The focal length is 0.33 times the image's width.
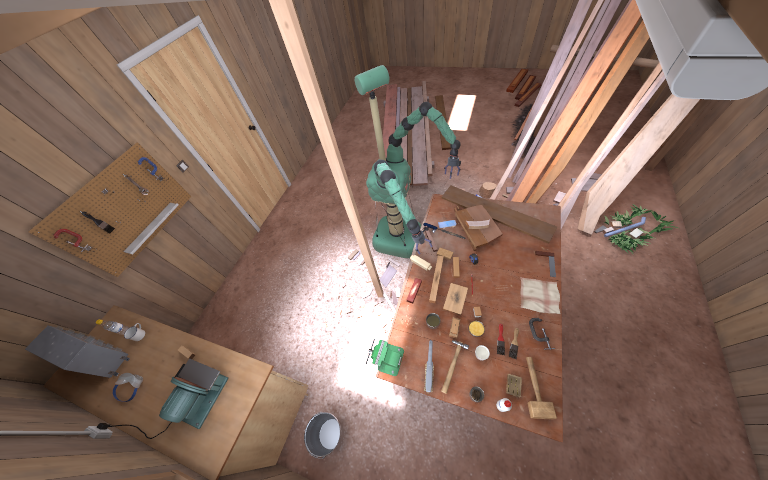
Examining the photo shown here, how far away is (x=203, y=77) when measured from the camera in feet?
8.603

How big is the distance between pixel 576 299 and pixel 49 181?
13.790 feet

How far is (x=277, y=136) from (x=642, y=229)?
14.427ft

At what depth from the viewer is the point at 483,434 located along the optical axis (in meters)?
2.177

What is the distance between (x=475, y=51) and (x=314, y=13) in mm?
2948

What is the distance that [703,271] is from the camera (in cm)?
261.1

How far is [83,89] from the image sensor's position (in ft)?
6.158

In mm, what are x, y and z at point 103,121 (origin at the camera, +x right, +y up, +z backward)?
(-2015, 851, -2006)

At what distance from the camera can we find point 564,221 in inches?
119.31

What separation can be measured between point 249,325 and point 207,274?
75.1 cm

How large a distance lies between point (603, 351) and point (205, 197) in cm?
400.0

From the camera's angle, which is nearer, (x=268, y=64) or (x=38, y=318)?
(x=38, y=318)

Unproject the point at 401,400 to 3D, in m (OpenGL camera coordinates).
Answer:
(0.149, -1.367, -2.379)

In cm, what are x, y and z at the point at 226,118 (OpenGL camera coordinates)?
(-165.3, 127.5, -293.2)

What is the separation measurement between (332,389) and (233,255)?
198.4 centimetres

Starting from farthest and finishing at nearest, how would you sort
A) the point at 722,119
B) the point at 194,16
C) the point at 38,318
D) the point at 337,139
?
the point at 337,139 → the point at 722,119 → the point at 194,16 → the point at 38,318

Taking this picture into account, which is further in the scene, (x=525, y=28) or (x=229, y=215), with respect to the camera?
(x=525, y=28)

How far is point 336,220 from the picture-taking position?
3620 millimetres

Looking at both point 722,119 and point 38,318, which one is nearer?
point 38,318

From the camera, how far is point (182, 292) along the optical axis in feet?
9.308

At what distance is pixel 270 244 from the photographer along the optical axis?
3.535 metres

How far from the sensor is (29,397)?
5.482ft

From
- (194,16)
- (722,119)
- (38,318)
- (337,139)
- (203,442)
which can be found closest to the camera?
(203,442)
